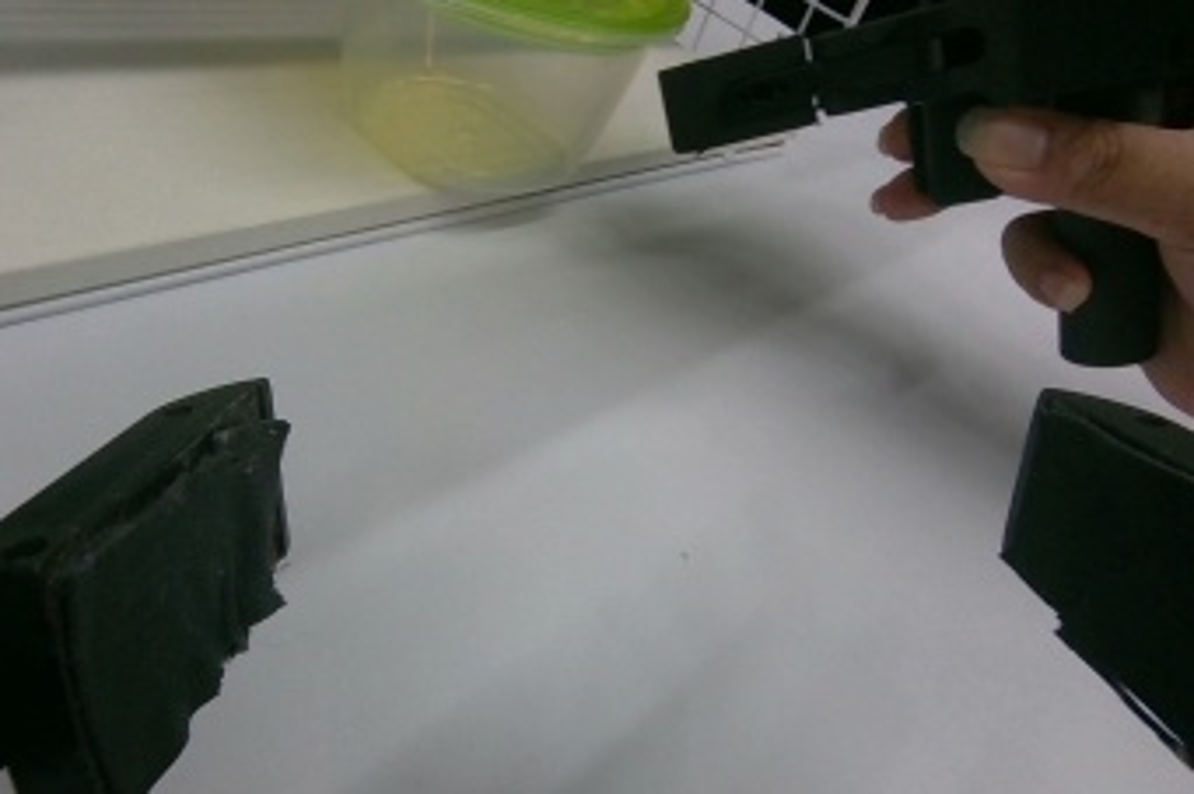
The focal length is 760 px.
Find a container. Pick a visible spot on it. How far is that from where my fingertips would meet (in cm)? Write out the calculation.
Where the fingertips would meet: at (639, 439), depth ≈ 11.4 cm
Container: at (488, 50), depth ≈ 19.9 cm
Ahead = object depth - fingertip depth = 19.9 - 11.4 = 8.5 cm
Right of the fingertips ≈ -3.2 cm
Down from the fingertips ≈ -9.6 cm
Straight-line distance = √(ahead² + right² + down²) = √(8.5² + (-3.2)² + (-9.6)²) = 13.2 cm
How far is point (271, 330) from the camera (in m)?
0.187
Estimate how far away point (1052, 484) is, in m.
0.084
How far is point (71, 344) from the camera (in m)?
0.165
